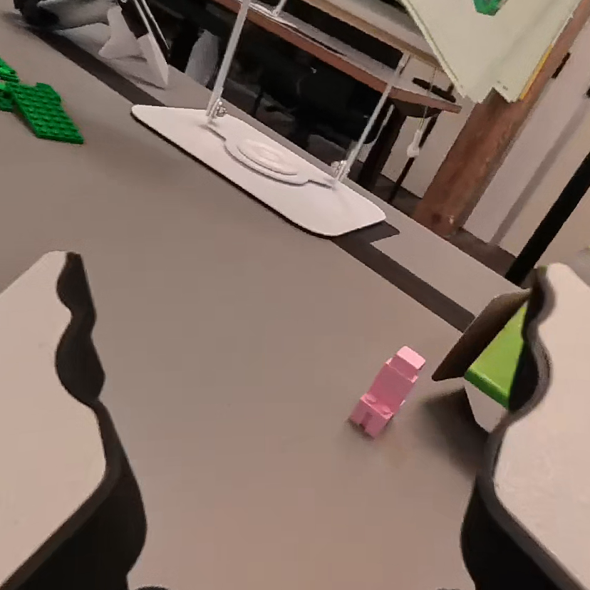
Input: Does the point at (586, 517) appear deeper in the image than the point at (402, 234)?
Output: No
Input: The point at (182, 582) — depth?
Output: Roughly 170mm from the viewpoint.
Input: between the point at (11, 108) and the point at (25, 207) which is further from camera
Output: The point at (11, 108) is further away.
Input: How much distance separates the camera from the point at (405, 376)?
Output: 262mm, roughly.
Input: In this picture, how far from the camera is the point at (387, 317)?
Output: It's about 386mm away.
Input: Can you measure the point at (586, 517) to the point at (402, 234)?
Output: Close to 506mm.
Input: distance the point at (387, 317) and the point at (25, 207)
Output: roughly 229mm
